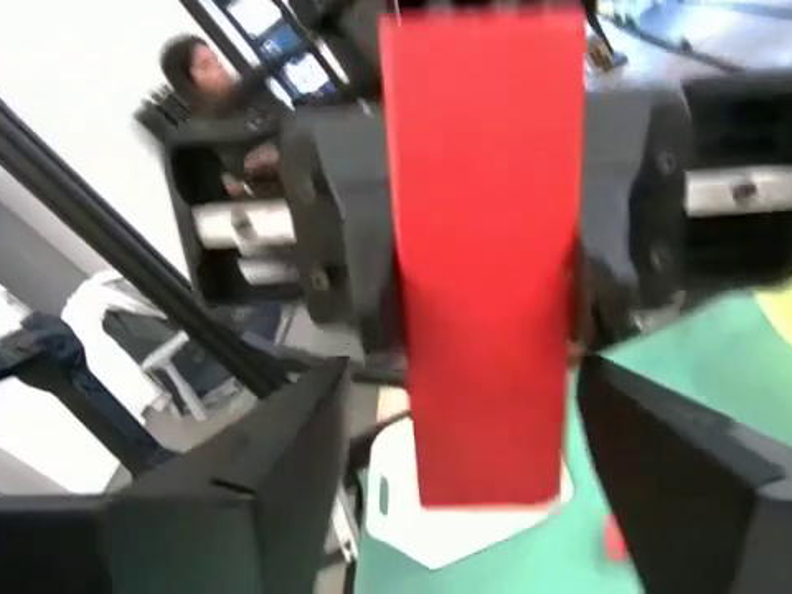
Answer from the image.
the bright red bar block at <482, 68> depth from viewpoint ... 0.082m
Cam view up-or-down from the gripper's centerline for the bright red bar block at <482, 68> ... up
